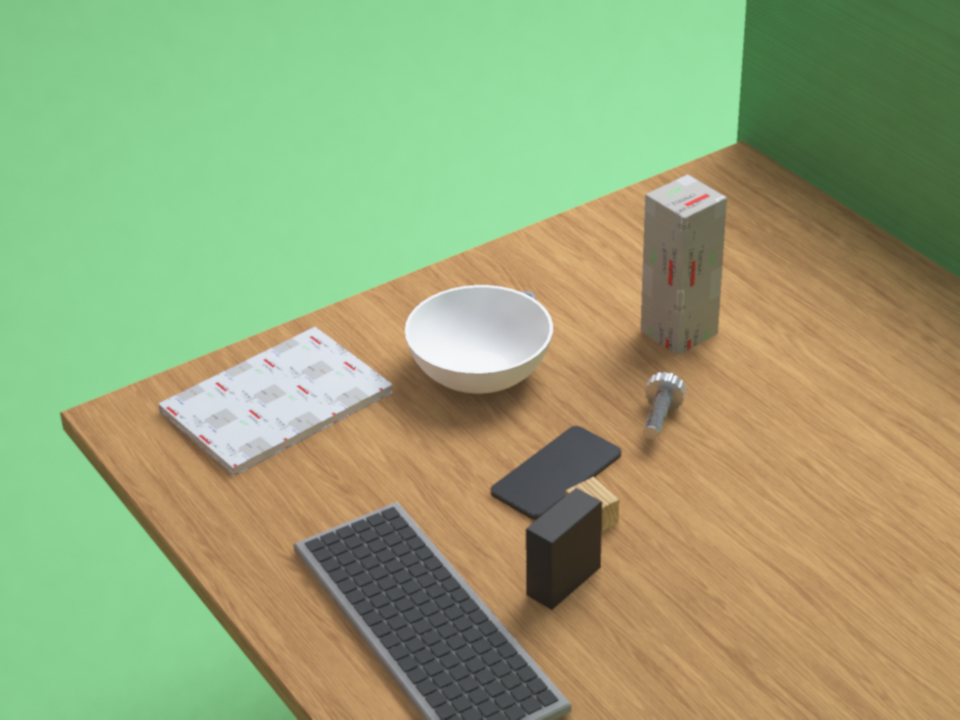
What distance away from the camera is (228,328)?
3.477m

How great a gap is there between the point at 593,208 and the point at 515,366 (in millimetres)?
460

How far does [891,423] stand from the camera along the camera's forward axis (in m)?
2.240

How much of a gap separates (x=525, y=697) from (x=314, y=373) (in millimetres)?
592

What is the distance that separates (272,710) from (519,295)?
0.778 m

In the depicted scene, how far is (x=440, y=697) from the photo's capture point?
1.890 m

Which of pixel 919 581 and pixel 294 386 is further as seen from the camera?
pixel 294 386

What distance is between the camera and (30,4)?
14.888 feet

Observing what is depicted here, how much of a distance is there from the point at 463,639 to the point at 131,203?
6.827 ft

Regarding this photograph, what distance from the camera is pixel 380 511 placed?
83.33 inches

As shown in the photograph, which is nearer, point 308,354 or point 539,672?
point 539,672

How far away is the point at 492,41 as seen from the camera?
4.337 metres

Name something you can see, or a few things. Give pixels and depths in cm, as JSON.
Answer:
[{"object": "keyboard", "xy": [427, 622], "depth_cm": 197.3}, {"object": "book", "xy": [274, 400], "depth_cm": 228.1}]

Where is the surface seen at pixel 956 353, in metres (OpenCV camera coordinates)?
(0.588, -0.008, 2.345)

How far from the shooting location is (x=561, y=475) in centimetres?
216.7

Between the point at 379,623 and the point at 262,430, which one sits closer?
the point at 379,623

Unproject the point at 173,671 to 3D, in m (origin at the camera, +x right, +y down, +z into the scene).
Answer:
(-0.451, 0.459, 2.799)

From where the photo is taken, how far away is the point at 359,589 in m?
2.019
